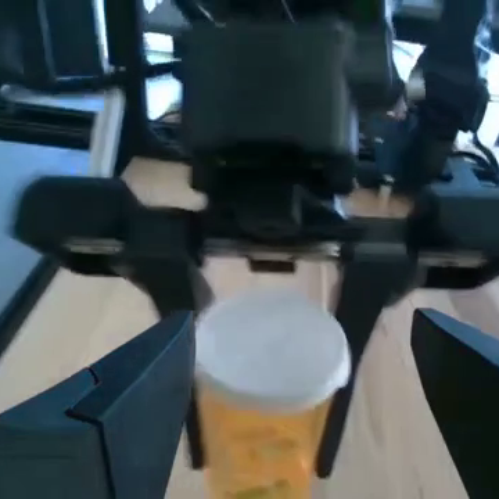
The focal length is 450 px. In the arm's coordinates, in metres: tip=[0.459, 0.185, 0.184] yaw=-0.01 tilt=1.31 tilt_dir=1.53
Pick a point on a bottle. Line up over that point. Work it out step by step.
Bottle: pixel (262, 416)
Spot straight below the gripper: below the image
Error right in the image ≈ -0.009 m
Error up in the image ≈ -0.002 m
Image right, in the arm's axes = (cos(yaw), sin(yaw)) = (cos(-0.01), sin(-0.01)) = (1.000, -0.010)
Image up, in the arm's axes = (-sin(yaw), cos(yaw)) = (0.010, 1.000)
Move = error right × image right + error up × image up = -0.009 × (1.000, -0.010) + (-0.002) × (0.010, 1.000) = (-0.009, -0.002) m
New position = tip + move = (0.459, 0.185) + (-0.009, -0.002) = (0.450, 0.183) m
Length of the move = √((-0.009)² + (-0.002)²) = 0.009 m
Already lined up (within 0.02 m)? 0.009 < 0.02, so yes
